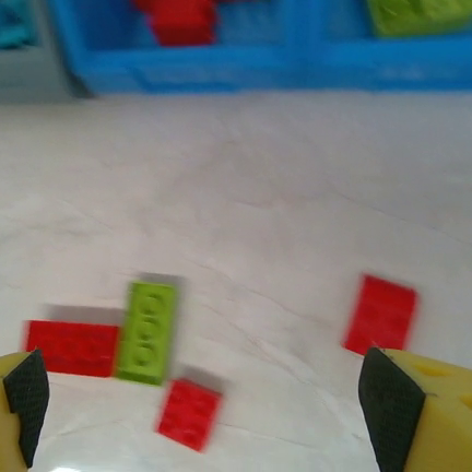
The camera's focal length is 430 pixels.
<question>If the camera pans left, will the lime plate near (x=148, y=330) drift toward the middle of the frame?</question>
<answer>Yes</answer>
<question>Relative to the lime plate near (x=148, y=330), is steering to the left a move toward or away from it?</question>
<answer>Toward</answer>
